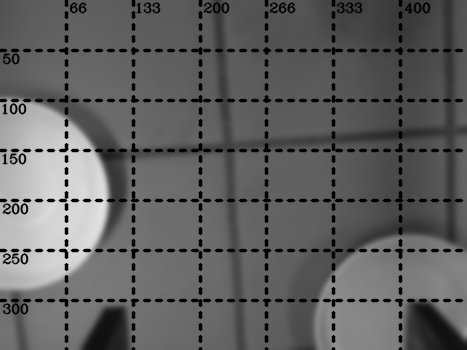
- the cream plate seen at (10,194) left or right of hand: Left
